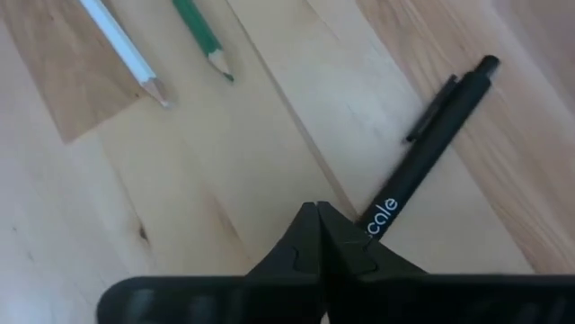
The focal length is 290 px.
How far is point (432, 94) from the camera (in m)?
0.093
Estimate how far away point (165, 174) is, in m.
0.099
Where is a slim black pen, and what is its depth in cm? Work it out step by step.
Position in the image: (422, 166)
Edge pixels: (411, 131), (441, 153)
Apparent span = √((441 - 411)² + (153 - 131)²) = 37 px
Actual span ≈ 1.2 cm
Depth = focal length · actual span / apparent span = 290 · 1.2 / 37 = 9.4 cm
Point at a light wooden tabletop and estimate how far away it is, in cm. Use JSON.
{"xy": [269, 117], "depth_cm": 9.6}
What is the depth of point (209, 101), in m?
0.098
